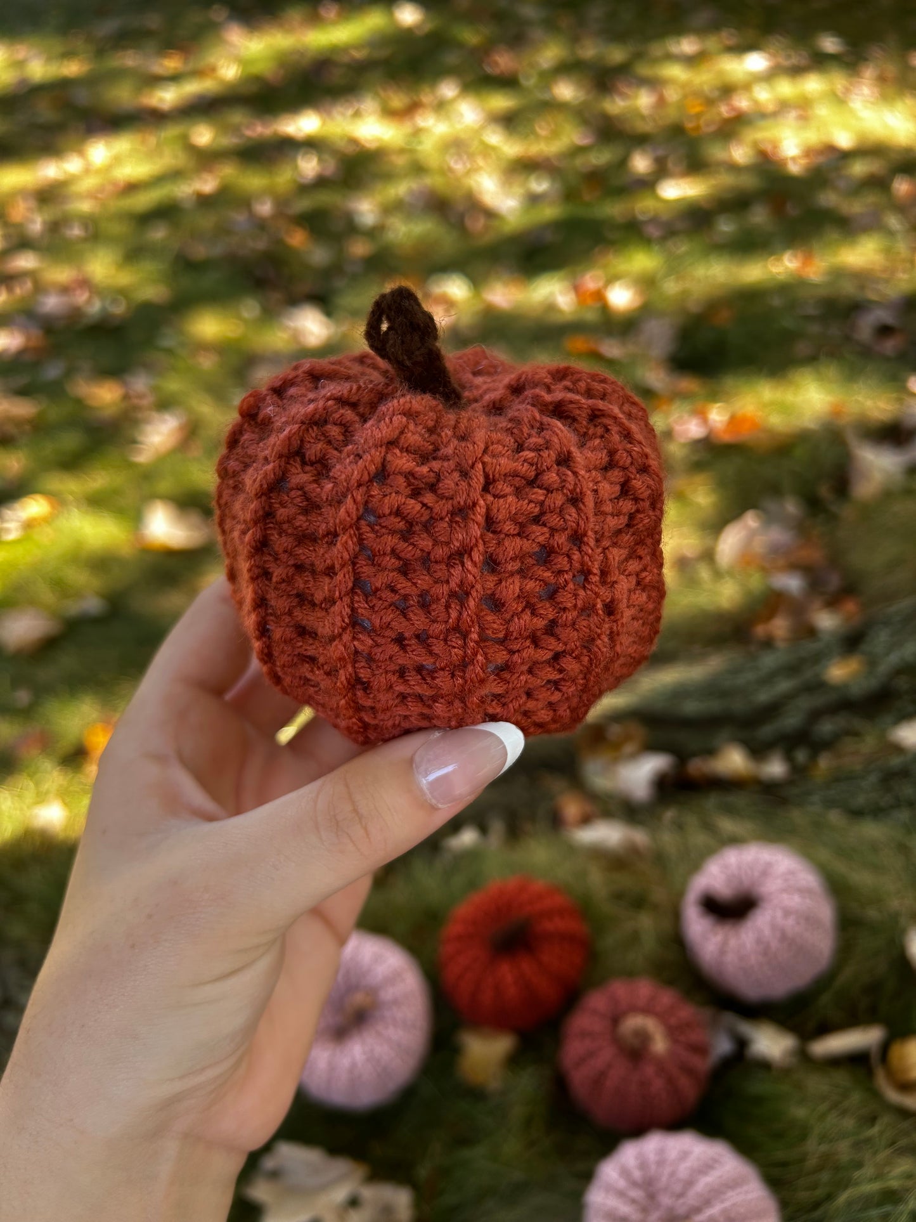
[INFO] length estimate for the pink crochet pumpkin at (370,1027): 73 mm.
